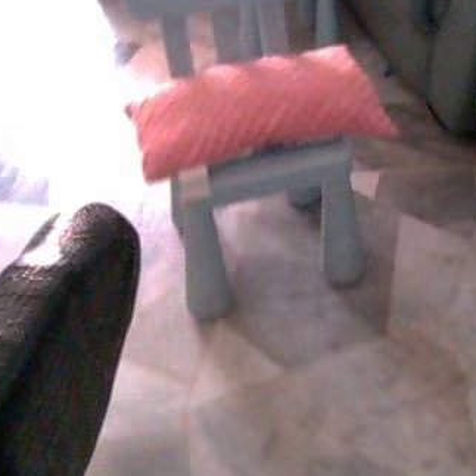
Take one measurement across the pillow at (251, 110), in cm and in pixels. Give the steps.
Real span ≈ 40.9 cm
Endpoints: (138, 131), (373, 88)
Span in the image = √((373 − 138)² + (131 − 88)²) = 239 px
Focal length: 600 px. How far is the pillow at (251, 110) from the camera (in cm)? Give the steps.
Distance = focal length × real span ÷ span in the image = 600 × 40.9 ÷ 239 = 102.7 cm
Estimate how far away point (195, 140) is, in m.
0.96
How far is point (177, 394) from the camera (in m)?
1.02
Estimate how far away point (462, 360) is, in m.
1.03
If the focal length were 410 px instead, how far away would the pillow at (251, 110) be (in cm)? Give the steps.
Distance = focal length × real span ÷ span in the image = 410 × 40.9 ÷ 239 = 70.2 cm
